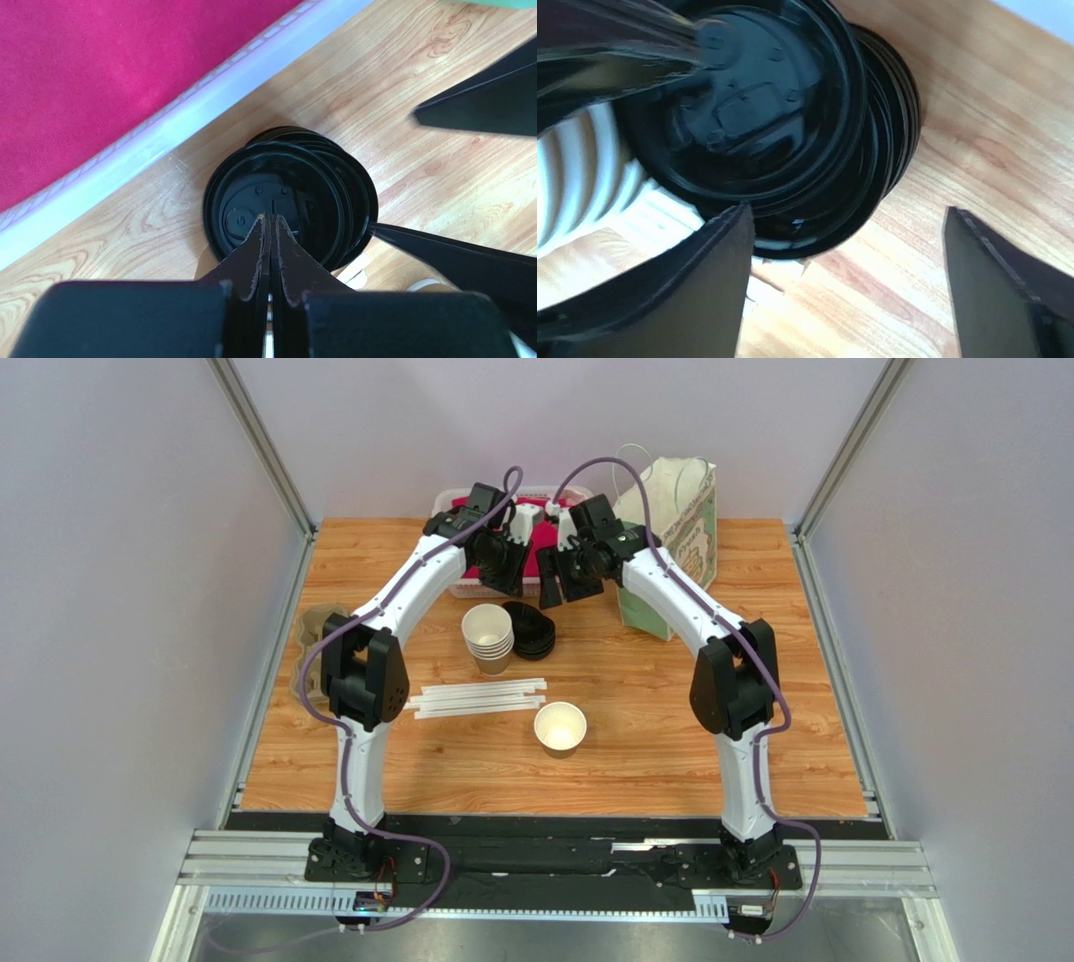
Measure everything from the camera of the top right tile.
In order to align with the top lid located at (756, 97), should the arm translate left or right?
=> left
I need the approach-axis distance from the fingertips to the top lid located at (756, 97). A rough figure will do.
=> ~6cm
